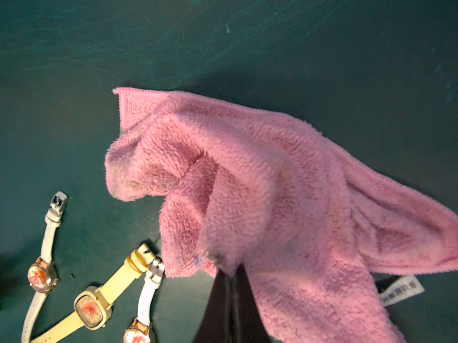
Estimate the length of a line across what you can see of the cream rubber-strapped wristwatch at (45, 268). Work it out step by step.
Physical size ≈ 2.5 cm
Opposite edges: (29, 267), (55, 270)
Size in the image = √((55 - 29)² + (270 - 267)²) = 26 px
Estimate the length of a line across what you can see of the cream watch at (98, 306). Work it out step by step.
Physical size ≈ 3.2 cm
Opposite edges: (84, 291), (109, 317)
Size in the image = √((109 - 84)² + (317 - 291)²) = 36 px
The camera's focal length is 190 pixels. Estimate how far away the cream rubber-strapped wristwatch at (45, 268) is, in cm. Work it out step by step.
Distance from the camera = focal length × physical size / size in the image = 190 × 2.5 / 26 = 18.3 cm
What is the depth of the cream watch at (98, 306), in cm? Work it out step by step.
Distance from the camera = focal length × physical size / size in the image = 190 × 3.2 / 36 = 16.9 cm
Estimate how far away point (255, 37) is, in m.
0.129
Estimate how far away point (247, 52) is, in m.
0.131
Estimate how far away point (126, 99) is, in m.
0.152
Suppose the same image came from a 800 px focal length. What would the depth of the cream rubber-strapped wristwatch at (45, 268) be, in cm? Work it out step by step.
Distance from the camera = focal length × physical size / size in the image = 800 × 2.5 / 26 = 76.9 cm
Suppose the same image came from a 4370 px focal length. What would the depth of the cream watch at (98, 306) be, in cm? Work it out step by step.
Distance from the camera = focal length × physical size / size in the image = 4370 × 3.2 / 36 = 388.4 cm
